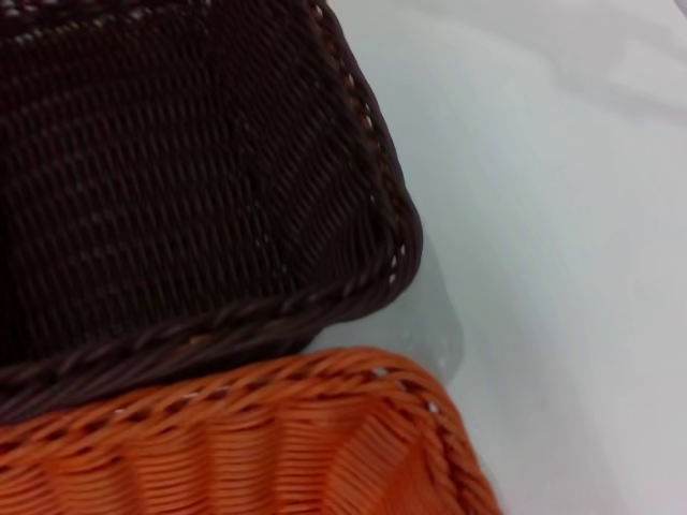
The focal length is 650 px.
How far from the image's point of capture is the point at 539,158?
388 millimetres

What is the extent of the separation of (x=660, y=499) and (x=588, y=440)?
4.1cm

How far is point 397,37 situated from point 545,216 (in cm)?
14.9

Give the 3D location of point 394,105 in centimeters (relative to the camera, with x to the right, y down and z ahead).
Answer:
(2.6, -9.3, 39.2)

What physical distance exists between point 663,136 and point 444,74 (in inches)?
5.41

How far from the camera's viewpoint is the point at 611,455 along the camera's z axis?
0.314 meters

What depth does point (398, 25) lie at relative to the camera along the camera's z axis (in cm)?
41.9

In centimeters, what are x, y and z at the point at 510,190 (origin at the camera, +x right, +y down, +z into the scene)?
(9.2, -4.0, 37.6)

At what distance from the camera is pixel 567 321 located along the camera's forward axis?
34.5 cm

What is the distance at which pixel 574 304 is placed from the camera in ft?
1.146

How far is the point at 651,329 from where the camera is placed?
346 mm

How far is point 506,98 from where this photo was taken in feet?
1.327

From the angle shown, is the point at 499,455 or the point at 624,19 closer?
the point at 499,455

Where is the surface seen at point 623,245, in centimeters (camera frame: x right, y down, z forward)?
(15.3, -0.8, 36.7)

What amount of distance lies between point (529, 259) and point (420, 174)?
0.255 feet

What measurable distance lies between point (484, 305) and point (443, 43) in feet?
0.587

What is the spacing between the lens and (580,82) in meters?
0.415

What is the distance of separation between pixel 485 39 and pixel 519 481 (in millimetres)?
273

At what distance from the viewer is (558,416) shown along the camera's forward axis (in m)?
0.322
